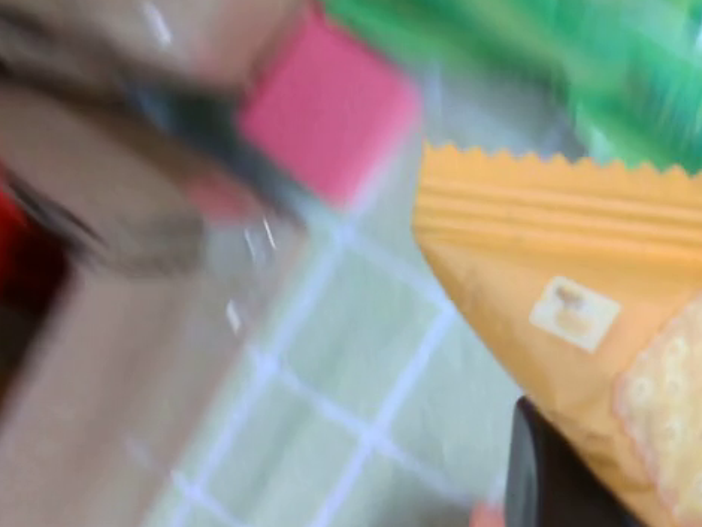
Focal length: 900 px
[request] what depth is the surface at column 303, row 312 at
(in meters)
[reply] 0.311 meters
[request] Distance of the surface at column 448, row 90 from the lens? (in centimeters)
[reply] 29.5 centimeters
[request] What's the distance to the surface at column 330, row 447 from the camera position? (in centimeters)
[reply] 31.1 centimeters
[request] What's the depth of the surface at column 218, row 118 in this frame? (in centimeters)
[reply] 30.3 centimeters
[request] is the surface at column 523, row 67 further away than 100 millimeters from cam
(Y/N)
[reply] Y
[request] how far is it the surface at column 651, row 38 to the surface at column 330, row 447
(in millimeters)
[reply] 165 millimeters
